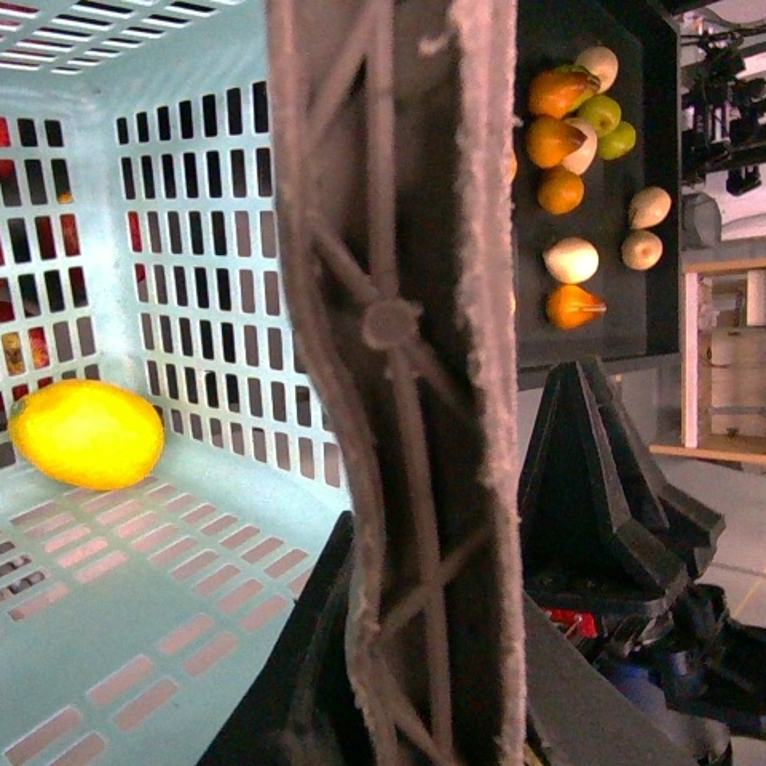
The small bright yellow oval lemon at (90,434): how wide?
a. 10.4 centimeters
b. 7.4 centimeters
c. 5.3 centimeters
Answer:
c
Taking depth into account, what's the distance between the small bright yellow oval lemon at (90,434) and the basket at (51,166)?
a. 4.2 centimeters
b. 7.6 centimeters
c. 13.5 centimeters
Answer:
c
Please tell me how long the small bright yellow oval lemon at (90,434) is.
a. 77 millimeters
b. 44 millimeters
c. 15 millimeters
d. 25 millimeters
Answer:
a
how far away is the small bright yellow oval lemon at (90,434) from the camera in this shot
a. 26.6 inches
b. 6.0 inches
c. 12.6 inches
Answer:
c
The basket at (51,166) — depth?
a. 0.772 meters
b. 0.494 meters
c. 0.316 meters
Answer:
c
